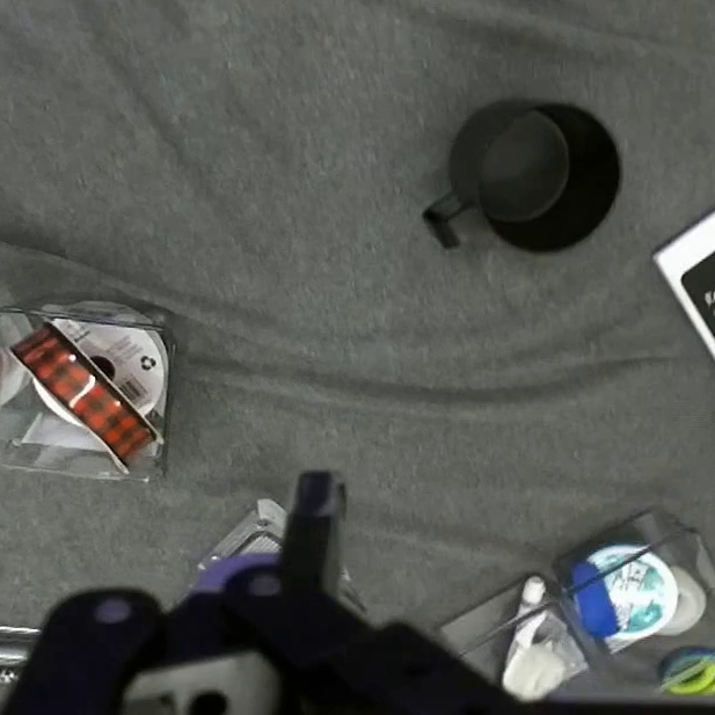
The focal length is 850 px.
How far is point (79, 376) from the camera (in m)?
0.508
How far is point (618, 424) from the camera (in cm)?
65.1
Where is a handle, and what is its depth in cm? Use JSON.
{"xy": [442, 216], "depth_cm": 53.8}
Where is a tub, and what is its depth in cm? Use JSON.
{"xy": [21, 452], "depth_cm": 58.4}
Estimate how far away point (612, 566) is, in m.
0.663
